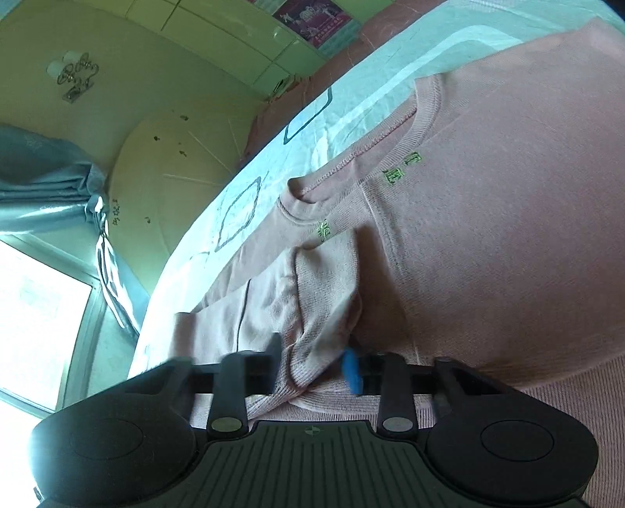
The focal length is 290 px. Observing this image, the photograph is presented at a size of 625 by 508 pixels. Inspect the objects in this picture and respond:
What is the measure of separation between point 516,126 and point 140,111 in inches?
65.28

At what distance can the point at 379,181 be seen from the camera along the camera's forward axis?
0.199 meters

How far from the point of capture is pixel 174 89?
141.3cm

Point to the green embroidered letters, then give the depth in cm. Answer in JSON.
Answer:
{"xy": [395, 176], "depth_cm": 19.2}

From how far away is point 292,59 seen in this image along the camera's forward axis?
1833 millimetres

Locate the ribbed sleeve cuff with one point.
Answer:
(313,313)

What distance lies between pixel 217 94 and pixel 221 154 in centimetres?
65.6

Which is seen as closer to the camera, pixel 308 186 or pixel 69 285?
pixel 308 186

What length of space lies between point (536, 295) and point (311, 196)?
22.7cm

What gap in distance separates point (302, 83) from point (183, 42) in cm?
112.8

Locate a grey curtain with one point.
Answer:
[51,188]

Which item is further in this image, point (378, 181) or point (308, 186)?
point (308, 186)

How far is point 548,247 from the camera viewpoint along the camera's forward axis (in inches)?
3.83

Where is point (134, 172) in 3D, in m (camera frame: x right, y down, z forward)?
(-0.753, -0.407, 1.014)

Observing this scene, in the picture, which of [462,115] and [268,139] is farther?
[268,139]

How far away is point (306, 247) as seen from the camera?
9.31 inches

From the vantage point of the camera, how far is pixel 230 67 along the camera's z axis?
185.2 cm

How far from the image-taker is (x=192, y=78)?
1559 millimetres

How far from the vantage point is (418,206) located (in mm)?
169

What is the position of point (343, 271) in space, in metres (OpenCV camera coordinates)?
(0.019, 0.001, 0.181)
